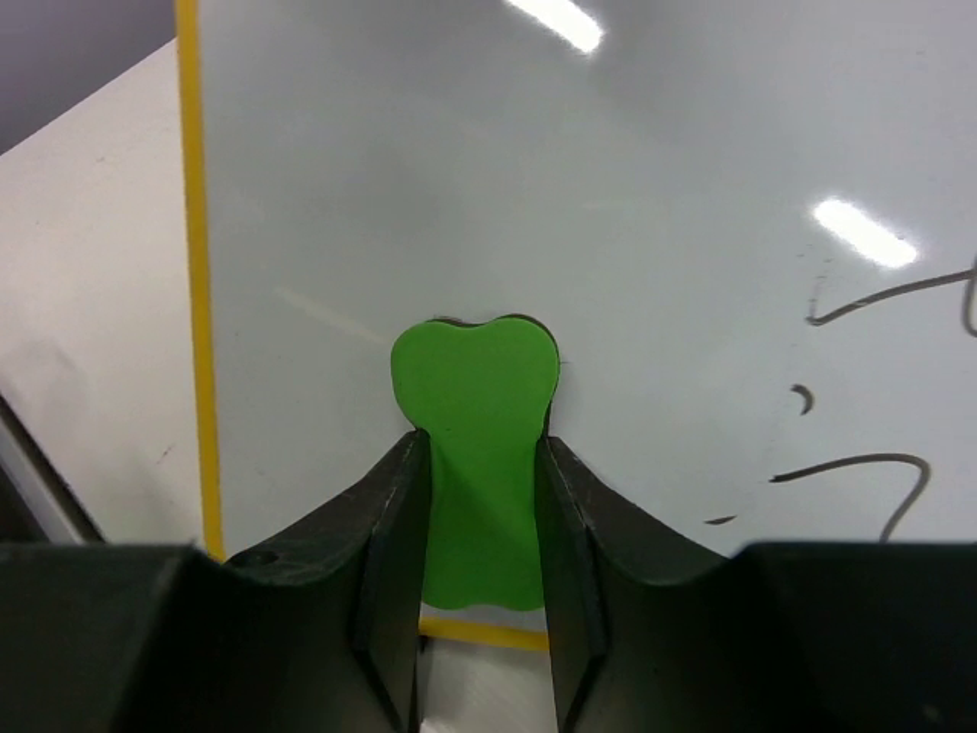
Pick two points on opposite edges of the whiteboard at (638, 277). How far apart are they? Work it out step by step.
Physical size ≈ 17.9 cm
Edge pixels: (208, 277), (931, 277)
Apparent size = 931 − 208 = 723 px
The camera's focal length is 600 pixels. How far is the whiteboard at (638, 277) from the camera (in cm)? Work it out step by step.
Distance = focal length × physical size / apparent size = 600 × 17.9 / 723 = 14.9 cm
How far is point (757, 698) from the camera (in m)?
0.034
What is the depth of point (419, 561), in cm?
11.5
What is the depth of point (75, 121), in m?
0.334
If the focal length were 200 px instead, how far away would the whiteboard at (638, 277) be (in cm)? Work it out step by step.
Distance = focal length × physical size / apparent size = 200 × 17.9 / 723 = 5.0 cm
